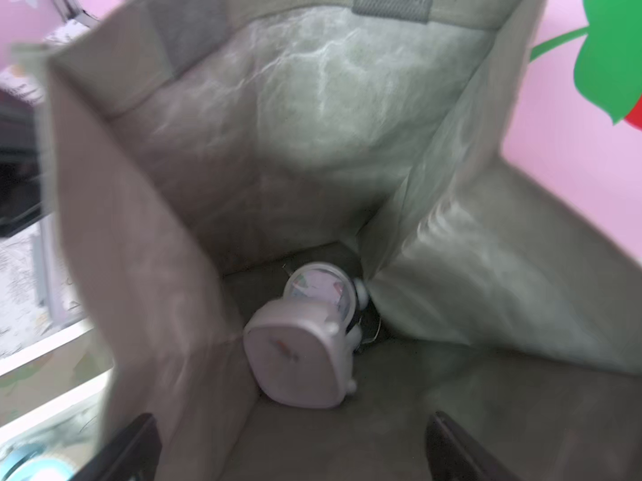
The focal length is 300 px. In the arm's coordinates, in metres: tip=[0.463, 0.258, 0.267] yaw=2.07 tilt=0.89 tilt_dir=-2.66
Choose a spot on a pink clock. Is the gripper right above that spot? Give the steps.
Pink clock: at (300, 362)
Going straight down, the gripper lands at: (289, 419)
Gap right in the picture: about 0.009 m
Gap up in the picture: about 0.042 m
Picture right, in the arm's axes = (cos(yaw), sin(yaw)) = (cos(2.07), sin(2.07)) = (-0.479, 0.878)
Picture up, in the arm's axes = (-sin(yaw), cos(yaw)) = (-0.878, -0.479)
Move = gap right * picture right + gap up * picture up = 0.009 * (-0.479, 0.878) + 0.042 * (-0.878, -0.479) = (-0.041, -0.012) m
Target = tip + move = (0.463, 0.258) + (-0.041, -0.012) = (0.422, 0.246) m
Length of the move = sqrt((-0.041)^2 + (-0.012)^2) = 0.043 m
Lined up (within 0.02 m)? 0.043 >= 0.02, so no
